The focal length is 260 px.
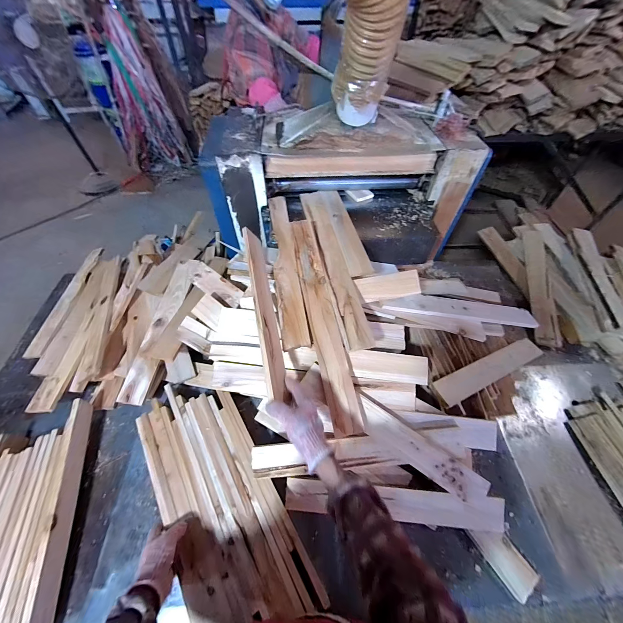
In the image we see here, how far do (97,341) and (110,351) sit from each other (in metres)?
0.049

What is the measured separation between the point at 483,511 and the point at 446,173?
907 mm

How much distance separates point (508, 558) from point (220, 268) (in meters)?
1.113

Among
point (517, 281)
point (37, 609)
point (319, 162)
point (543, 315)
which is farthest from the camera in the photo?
point (517, 281)

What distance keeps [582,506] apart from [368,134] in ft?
3.588

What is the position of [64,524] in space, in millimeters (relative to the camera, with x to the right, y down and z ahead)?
(-547, 474, 582)

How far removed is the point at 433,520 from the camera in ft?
1.992

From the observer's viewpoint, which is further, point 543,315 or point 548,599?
point 543,315

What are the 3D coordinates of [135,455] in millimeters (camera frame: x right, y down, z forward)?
(-462, 379, 689)

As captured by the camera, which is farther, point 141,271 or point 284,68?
point 284,68

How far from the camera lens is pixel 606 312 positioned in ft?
2.737

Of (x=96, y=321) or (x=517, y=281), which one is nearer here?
(x=96, y=321)

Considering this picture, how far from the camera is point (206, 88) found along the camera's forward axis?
68.65 inches

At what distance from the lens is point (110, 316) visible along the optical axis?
0.805 meters

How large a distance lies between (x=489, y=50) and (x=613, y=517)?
1.586m

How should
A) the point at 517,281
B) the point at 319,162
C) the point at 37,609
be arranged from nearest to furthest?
1. the point at 37,609
2. the point at 319,162
3. the point at 517,281

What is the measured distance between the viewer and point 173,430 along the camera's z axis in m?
0.664

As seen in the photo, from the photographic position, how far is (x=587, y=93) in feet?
3.323

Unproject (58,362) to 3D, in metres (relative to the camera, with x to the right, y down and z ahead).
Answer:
(-0.745, 0.150, 0.771)

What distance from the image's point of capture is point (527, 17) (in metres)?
0.951

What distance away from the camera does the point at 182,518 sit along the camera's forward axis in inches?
21.99

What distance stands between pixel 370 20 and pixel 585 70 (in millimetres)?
1201

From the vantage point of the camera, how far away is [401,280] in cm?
72.1
